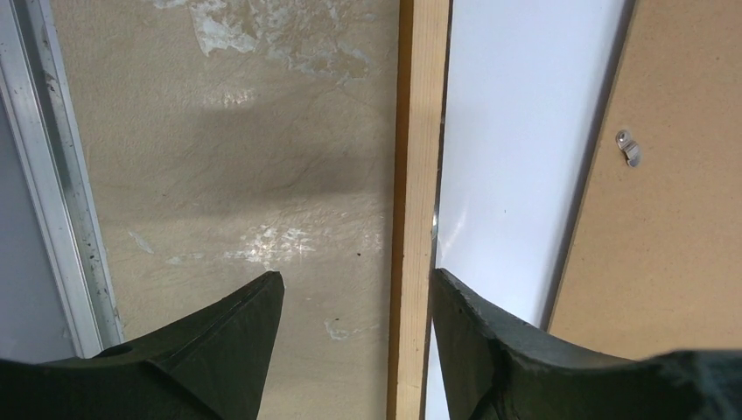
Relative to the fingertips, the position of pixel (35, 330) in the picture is lower.
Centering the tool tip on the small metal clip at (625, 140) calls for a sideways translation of 5.9 inches to the right.
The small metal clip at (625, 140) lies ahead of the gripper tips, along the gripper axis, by 3.7 inches.
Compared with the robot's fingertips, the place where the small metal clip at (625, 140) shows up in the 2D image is higher.
